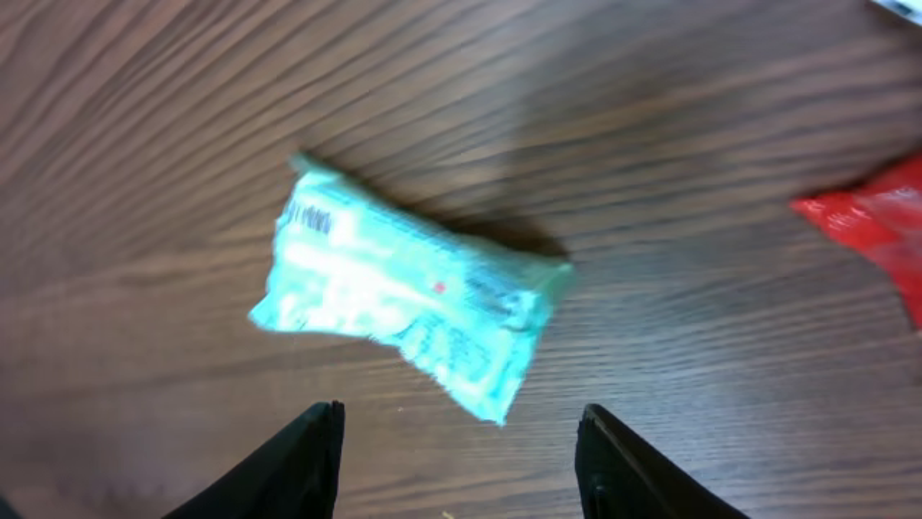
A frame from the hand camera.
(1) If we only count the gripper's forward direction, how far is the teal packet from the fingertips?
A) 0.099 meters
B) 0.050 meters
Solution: A
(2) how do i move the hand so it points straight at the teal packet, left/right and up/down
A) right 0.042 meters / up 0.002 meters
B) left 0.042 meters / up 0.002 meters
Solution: B
